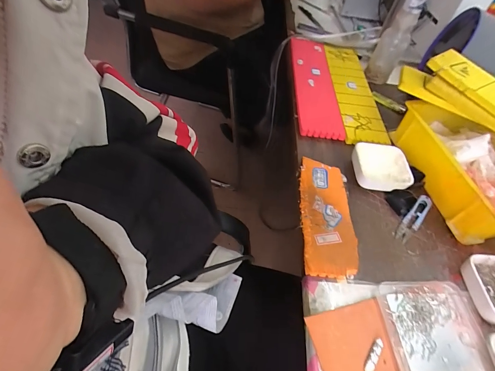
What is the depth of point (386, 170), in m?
0.438
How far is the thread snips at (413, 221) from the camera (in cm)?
41.3
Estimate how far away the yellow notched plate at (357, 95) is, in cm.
59.9
